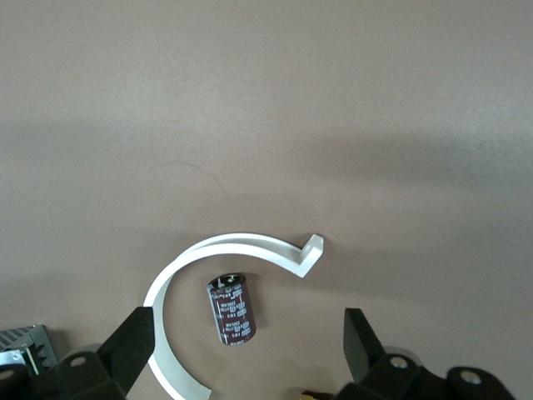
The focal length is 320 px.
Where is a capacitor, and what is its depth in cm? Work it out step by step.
Position in the image: (228, 289)
Endpoints: (224, 275), (240, 343)
Size in the image = sqrt((240 - 224)^2 + (343 - 275)^2) = 70 px
Actual size ≈ 5.2 cm
Depth = focal length * actual size / size in the image = 320 * 5.2 / 70 = 23.8 cm
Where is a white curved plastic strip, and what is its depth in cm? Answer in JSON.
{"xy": [180, 385], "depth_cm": 26.9}
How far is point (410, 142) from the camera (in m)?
0.222
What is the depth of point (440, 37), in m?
0.206
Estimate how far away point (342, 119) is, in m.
0.224
